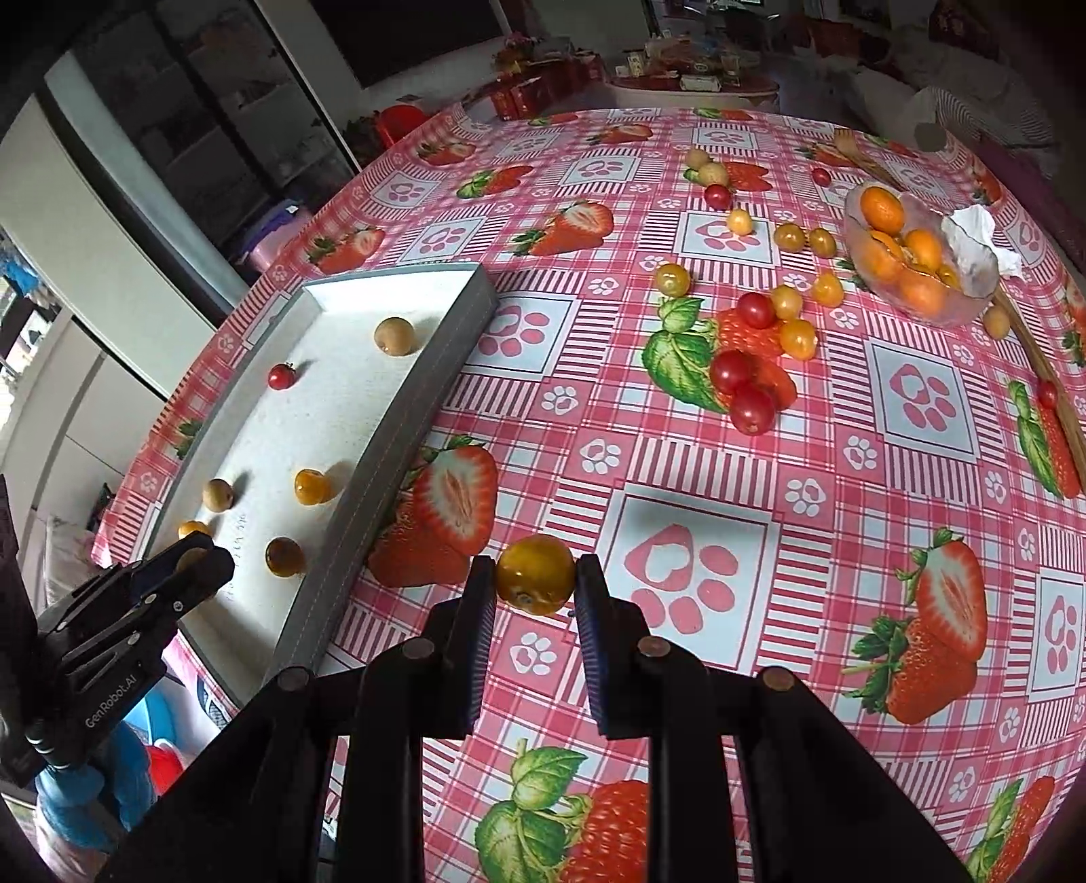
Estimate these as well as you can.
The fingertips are 4.5 cm off the work surface.
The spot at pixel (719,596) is 0.0 cm above the work surface.
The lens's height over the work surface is 17.1 cm.
